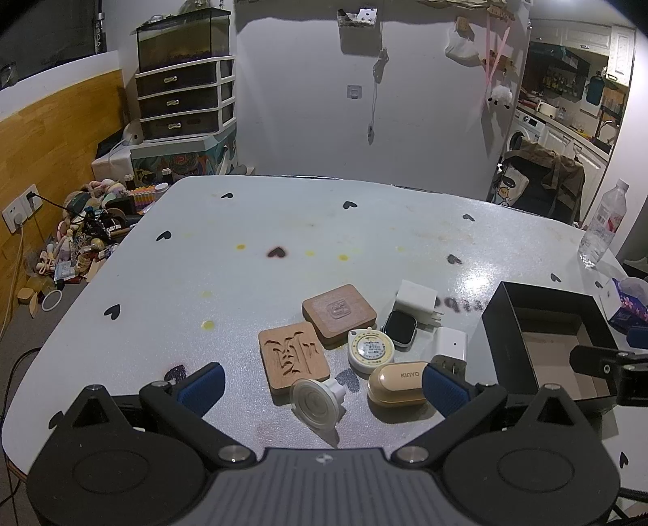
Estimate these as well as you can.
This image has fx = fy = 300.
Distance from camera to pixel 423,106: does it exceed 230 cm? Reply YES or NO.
NO.
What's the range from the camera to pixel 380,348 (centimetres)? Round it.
32 cm.
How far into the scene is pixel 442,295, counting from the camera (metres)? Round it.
0.41 m.
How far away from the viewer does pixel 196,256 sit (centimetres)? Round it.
44 cm.
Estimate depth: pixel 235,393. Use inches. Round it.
12 in.
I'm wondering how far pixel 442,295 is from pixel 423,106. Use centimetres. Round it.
93 cm.
